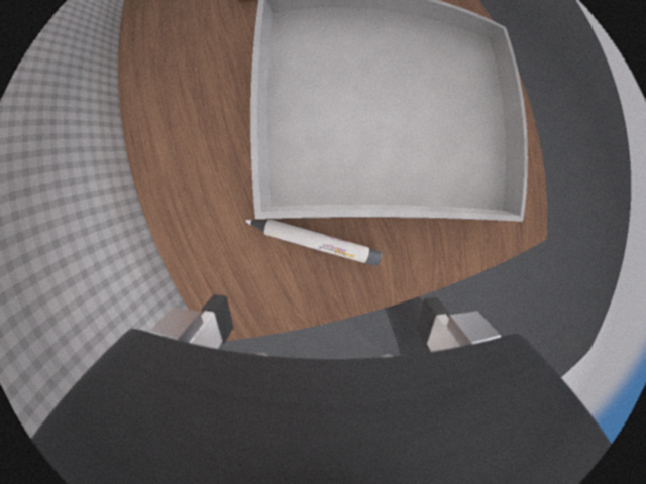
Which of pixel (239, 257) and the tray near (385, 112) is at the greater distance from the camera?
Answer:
Pixel (239, 257).
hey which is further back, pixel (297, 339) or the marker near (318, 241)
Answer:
Pixel (297, 339).
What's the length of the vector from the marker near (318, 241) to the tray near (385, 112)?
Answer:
5.8 in.
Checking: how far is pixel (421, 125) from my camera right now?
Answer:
7.4 in.
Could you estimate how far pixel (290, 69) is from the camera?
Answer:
6.9 in.
